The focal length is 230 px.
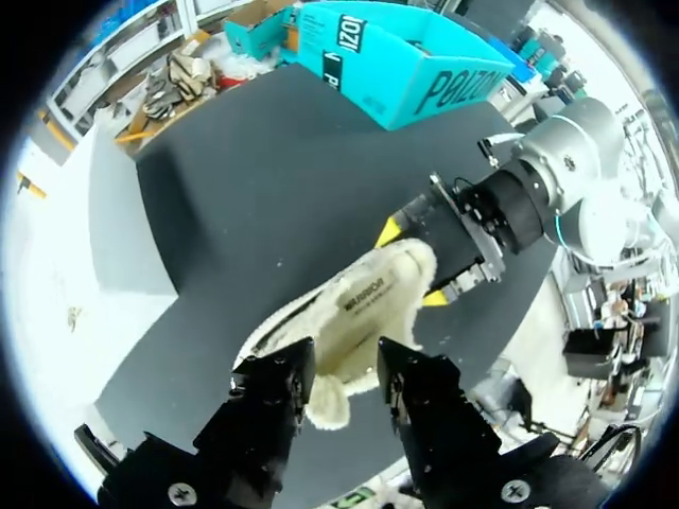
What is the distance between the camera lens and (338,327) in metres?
0.227

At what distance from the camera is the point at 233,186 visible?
26.1cm

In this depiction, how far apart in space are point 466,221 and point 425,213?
0.045 metres

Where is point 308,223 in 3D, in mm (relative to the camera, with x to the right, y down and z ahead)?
(-45, -46, 270)

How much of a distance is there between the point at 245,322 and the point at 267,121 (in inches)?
11.69

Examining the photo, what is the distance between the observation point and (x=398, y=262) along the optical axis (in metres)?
0.252

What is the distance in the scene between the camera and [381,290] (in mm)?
246

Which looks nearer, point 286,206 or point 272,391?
point 272,391

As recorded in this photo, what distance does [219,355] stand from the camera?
21.9cm

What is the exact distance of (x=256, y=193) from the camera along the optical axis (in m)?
0.265

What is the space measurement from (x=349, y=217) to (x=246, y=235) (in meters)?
0.130

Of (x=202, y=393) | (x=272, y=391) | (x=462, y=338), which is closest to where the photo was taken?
(x=272, y=391)

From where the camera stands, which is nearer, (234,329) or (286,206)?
(234,329)

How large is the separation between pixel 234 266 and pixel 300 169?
0.154m

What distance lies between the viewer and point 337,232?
27.4cm

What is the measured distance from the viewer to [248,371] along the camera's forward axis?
3.13 inches

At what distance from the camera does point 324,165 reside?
0.289m

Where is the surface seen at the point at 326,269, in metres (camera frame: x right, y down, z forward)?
(-0.022, 0.011, 0.263)

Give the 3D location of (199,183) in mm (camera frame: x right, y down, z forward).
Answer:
(-203, -107, 253)

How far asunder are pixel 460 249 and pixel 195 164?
41.4 centimetres

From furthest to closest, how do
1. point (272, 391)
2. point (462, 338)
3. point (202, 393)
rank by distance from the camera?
point (462, 338) > point (202, 393) > point (272, 391)

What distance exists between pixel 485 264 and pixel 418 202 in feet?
0.318

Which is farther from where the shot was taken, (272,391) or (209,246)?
(209,246)
